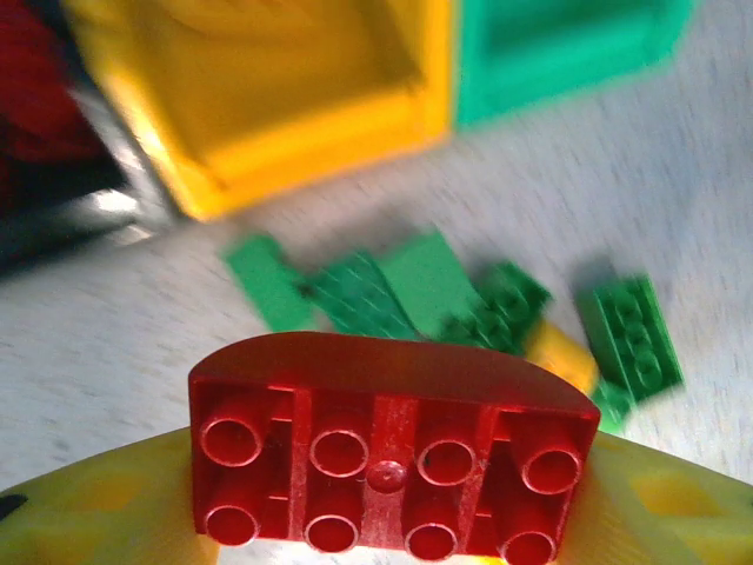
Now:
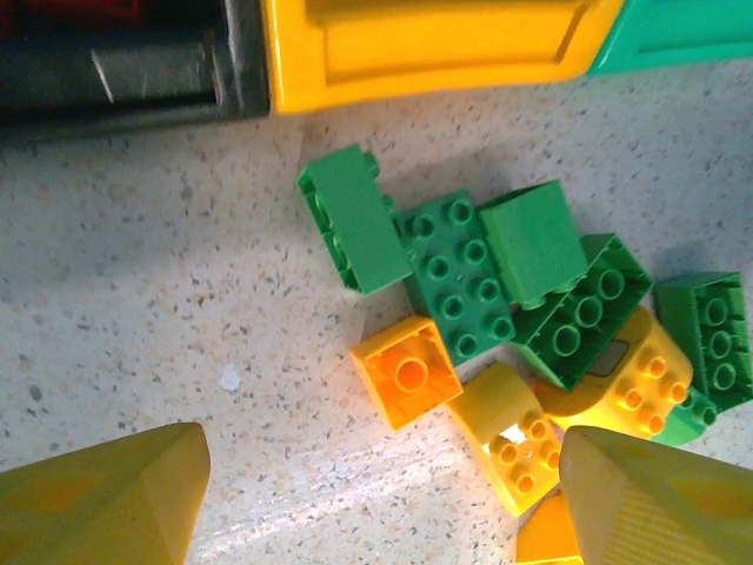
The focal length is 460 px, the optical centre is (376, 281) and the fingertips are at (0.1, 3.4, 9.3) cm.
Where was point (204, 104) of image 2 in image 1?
[129, 225]
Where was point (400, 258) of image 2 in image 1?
[308, 313]
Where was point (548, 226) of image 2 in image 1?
[435, 268]
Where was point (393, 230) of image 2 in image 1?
[296, 294]
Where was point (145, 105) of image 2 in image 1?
[88, 235]
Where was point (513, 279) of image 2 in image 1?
[410, 315]
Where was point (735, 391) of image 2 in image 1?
[664, 379]
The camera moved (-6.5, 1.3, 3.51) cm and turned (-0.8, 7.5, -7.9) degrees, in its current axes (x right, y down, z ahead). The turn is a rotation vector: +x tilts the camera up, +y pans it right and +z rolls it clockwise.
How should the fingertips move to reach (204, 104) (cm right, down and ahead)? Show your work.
Same point in image 1: (129, 225)
Lens distortion: small
Corrected for the turn = (129, 225) rotated by (0.8, -7.5, 7.9) degrees = (56, 173)
Shift in x = 56 − 204 = -148 px
Pixels from centre = 56 − 376 = -320 px
Depth = (focal length × move right − pixels from centre × move ahead) / shift = (460 × (-6.5) − (-320) × 3.51) / (-148) = (-2990 − (-1123.2)) / (-148) = -1866.8 / (-148) = 12.6 cm
Right of the camera = (x − centre x) × depth / focal length = (204 − 376) × 12.6 / 460 = -4.7 cm
Down from the camera = (y − centre y) × depth / focal length = (104 − 281) × 12.6 / 460 = -4.8 cm
Offset = (right, down, depth) − fingertips = (-4.7, -4.8, 12.6) − (0.1, 3.4, 9.3) = (-4.8, -8.2, 3.3) cm
Is that point where the fingertips would close? no
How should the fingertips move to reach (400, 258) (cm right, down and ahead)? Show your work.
Same point in image 1: (308, 313)
Lens distortion: small
Corrected for the turn = (308, 313) rotated by (0.8, -7.5, 7.9) degrees = (242, 293)
Shift in x = 242 − 400 = -158 px
Pixels from centre = 242 − 376 = -134 px
Depth = (focal length × move right − pixels from centre × move ahead) / shift = (460 × (-6.5) − (-134) × 3.51) / (-158) = (-2990 − (-470.34)) / (-158) = -2519.66 / (-158) = 15.9 cm
Right of the camera = (x − centre x) × depth / focal length = (400 − 376) × 15.9 / 460 = 0.8 cm
Down from the camera = (y − centre y) × depth / focal length = (258 − 281) × 15.9 / 460 = -0.8 cm
Offset = (right, down, depth) − fingertips = (0.8, -0.8, 15.9) − (0.1, 3.4, 9.3) = (0.7, -4.2, 6.6) cm
Is that point where the fingertips would close? no
